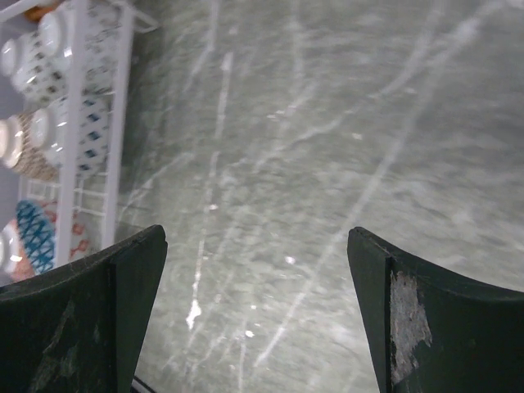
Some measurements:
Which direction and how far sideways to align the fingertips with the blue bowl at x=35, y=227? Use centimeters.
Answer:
left 28.0 cm
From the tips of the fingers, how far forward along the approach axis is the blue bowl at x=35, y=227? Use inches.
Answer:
about 5.2 in
